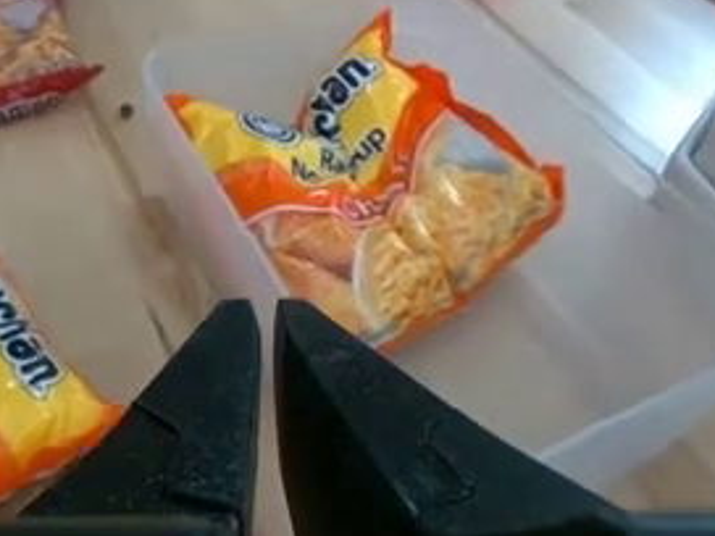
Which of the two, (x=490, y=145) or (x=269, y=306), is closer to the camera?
(x=269, y=306)

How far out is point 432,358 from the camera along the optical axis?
30.1 centimetres

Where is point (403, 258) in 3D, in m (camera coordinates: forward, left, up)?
(0.281, -0.013, 0.003)

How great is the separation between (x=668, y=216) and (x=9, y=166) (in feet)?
0.86

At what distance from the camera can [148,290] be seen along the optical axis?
304mm

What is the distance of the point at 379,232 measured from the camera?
0.28 meters

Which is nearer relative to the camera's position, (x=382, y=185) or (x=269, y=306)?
(x=269, y=306)

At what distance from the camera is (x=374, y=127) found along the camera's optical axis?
0.32 m

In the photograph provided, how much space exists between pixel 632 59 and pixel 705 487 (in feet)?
0.73

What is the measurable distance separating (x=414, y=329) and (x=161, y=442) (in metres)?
0.22

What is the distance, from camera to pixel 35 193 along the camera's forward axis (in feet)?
1.07

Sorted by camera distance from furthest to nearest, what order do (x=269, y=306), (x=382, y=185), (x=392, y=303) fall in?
(x=382, y=185), (x=392, y=303), (x=269, y=306)

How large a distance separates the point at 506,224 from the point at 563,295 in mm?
46

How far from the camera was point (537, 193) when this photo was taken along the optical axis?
30.2 centimetres

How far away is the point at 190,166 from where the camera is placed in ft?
0.88

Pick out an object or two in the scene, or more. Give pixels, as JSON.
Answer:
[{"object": "clear tray", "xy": [679, 377]}]

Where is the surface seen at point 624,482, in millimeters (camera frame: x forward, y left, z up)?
(283, -78, -64)

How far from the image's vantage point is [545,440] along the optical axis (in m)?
0.29
